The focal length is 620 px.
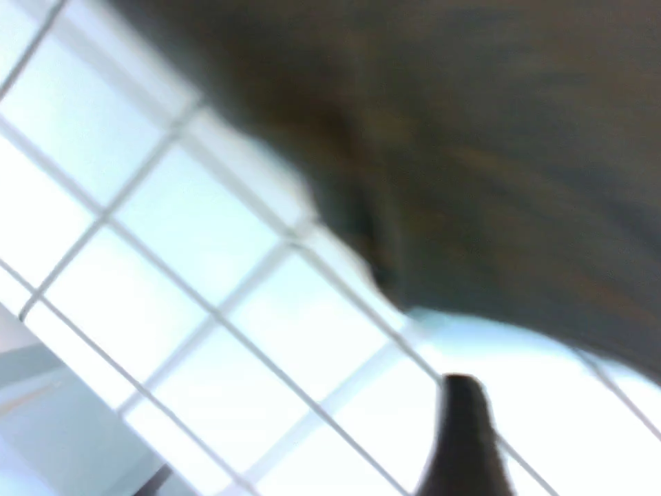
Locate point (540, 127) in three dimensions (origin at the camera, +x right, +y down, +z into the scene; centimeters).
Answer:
(5.7, -3.3, 16.7)

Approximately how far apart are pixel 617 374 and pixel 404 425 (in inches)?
2.64

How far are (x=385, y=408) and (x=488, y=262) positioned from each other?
58 mm

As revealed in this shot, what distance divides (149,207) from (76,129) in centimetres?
3.1

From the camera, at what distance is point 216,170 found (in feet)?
0.618

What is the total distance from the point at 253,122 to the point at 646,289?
0.401ft

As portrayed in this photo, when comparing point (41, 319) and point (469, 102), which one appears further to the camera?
point (41, 319)

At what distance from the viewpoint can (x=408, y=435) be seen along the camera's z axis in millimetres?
199

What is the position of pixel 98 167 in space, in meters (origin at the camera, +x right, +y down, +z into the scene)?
(-0.070, -0.024, 0.195)

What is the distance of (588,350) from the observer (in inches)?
7.16

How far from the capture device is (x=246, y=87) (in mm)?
180

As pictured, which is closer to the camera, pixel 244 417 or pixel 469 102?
pixel 469 102

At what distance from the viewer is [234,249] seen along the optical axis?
0.193 m

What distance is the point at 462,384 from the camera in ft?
0.337

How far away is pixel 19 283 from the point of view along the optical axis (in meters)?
0.209

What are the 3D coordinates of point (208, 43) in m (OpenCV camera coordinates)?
(-0.034, -0.057, 0.178)

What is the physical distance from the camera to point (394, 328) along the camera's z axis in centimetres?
19.1

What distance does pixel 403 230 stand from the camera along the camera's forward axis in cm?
18.2

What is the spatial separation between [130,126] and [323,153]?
2.30 inches

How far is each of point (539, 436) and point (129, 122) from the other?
0.515 ft
